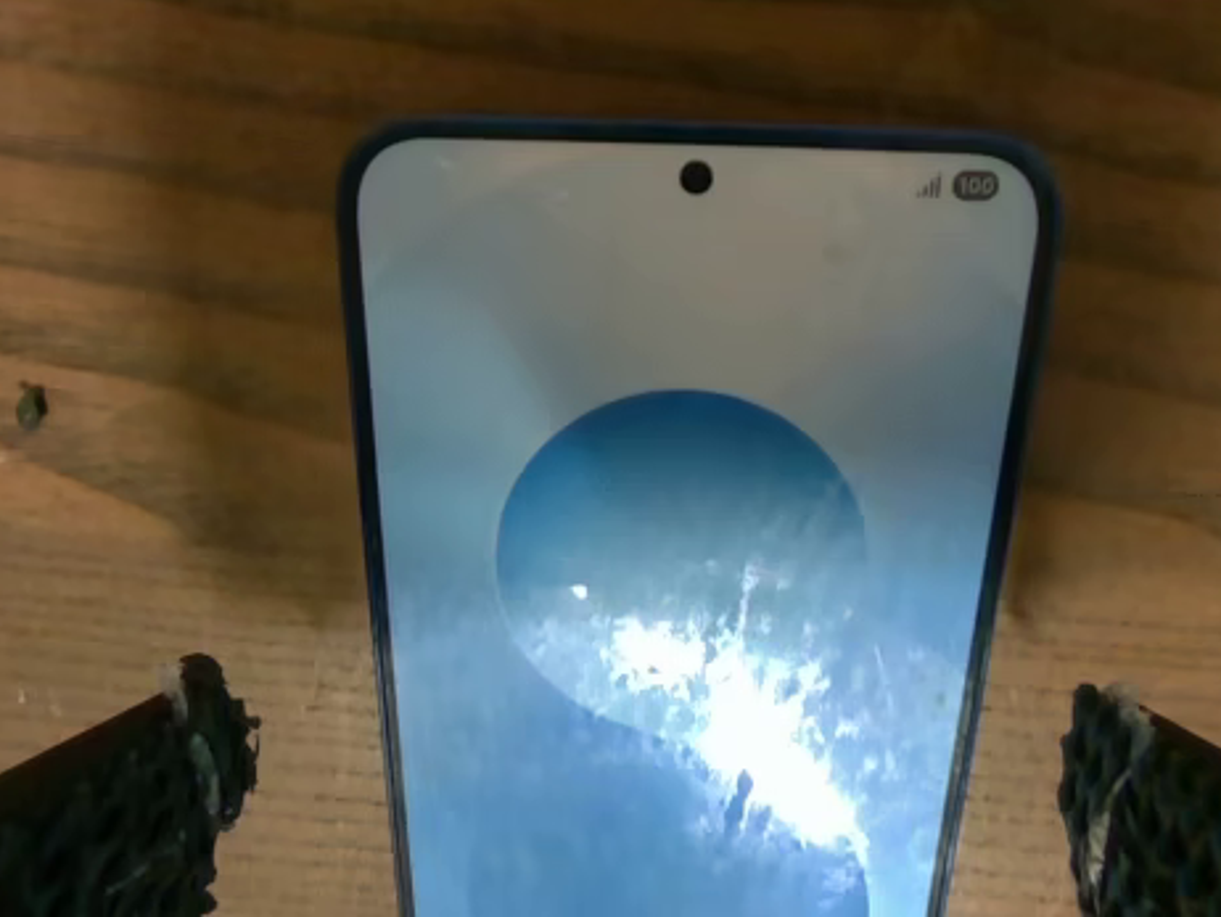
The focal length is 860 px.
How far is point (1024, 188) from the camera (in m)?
0.095
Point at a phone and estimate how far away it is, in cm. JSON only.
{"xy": [696, 323], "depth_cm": 9.9}
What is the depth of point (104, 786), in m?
0.076
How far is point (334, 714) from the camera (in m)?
0.119
